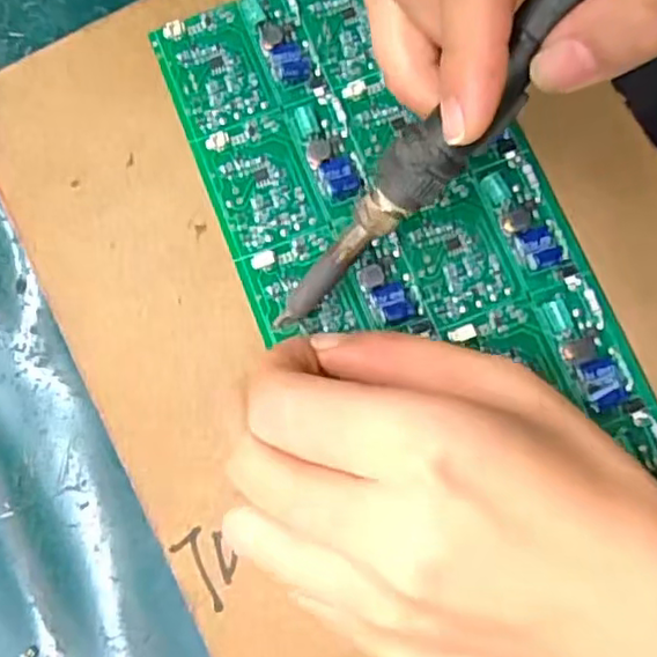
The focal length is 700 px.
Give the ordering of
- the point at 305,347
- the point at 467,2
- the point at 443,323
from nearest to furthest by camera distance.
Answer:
1. the point at 467,2
2. the point at 305,347
3. the point at 443,323

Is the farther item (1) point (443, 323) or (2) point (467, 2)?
(1) point (443, 323)

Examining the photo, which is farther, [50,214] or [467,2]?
[50,214]

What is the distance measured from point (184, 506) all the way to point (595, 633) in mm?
124

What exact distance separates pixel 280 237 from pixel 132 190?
0.194 feet

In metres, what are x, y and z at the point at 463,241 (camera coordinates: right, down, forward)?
(0.043, -0.030, 0.235)

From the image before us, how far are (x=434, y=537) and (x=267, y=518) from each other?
45 millimetres

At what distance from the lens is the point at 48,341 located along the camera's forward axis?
252 millimetres

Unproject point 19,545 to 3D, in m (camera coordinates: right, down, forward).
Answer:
(-0.109, 0.075, 0.242)

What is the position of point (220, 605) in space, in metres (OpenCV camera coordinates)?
(-0.036, 0.087, 0.231)

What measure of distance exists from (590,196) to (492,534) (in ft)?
0.470

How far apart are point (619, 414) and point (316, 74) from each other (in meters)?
0.148

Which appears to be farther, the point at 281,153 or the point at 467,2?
the point at 281,153

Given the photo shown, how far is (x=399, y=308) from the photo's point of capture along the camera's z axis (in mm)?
227

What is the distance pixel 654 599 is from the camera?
0.542 ft

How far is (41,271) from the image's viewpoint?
0.240 m

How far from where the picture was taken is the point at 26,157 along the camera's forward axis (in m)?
0.241

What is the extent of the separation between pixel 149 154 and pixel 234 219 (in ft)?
0.144

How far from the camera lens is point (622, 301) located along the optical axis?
254 mm

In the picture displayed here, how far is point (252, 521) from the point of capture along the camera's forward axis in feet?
0.596

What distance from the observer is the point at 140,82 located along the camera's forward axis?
0.248 metres

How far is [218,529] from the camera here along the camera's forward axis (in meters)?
0.233

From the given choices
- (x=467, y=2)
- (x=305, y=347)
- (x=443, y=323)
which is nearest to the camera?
(x=467, y=2)
